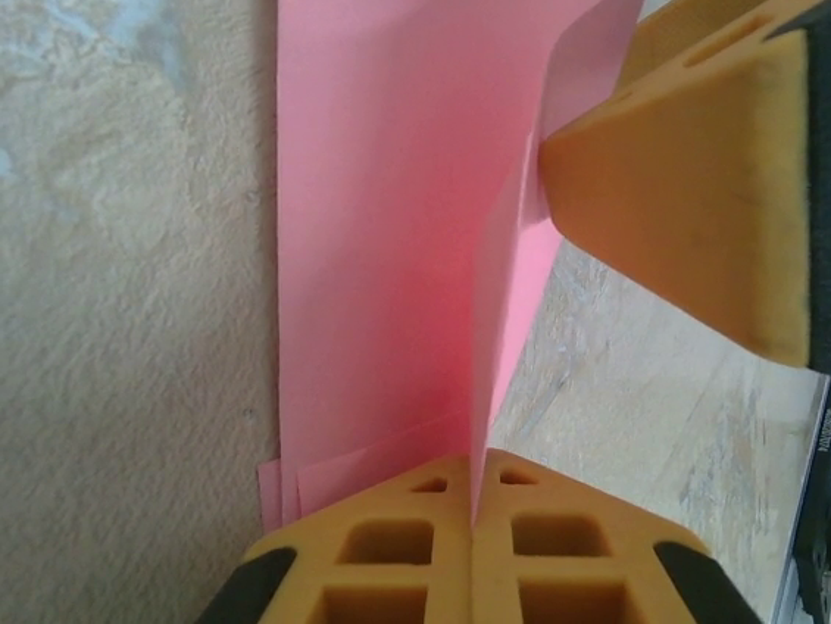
**Is the paper at 443,41 within 2 inches of the gripper's line of approach?**
nope

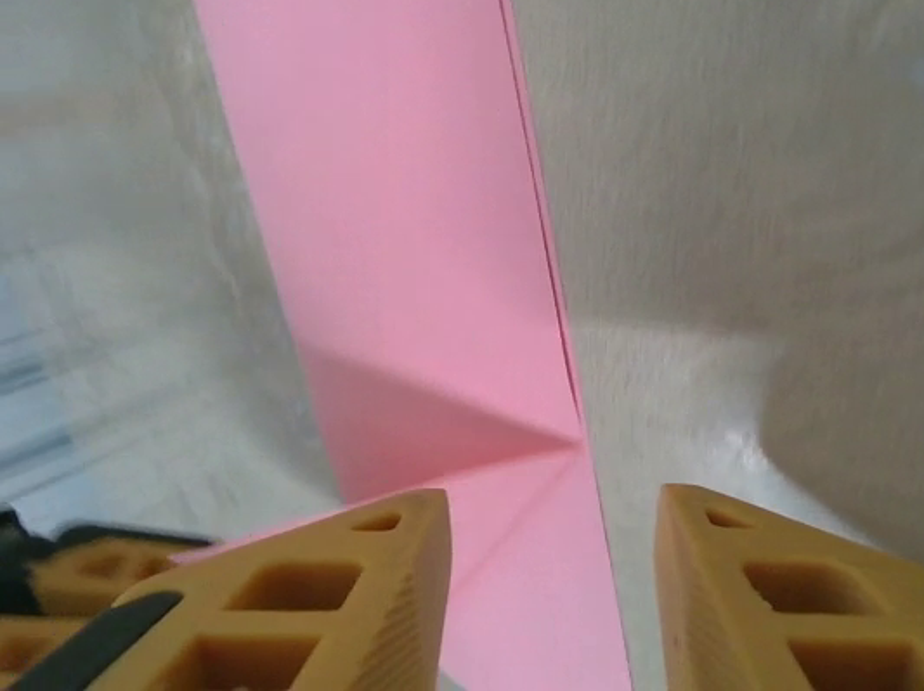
**Is the pink paper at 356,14 within 1 inch of the gripper's line of approach?**
nope

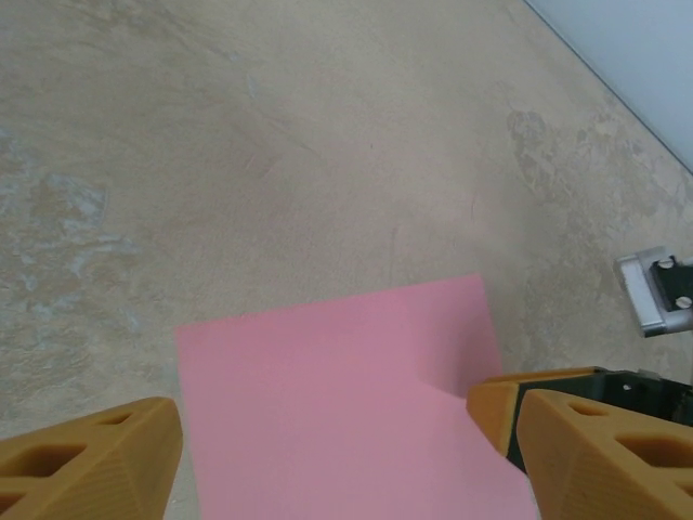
**Is the pink paper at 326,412 within 2 inches of the gripper's line of approach?**
nope

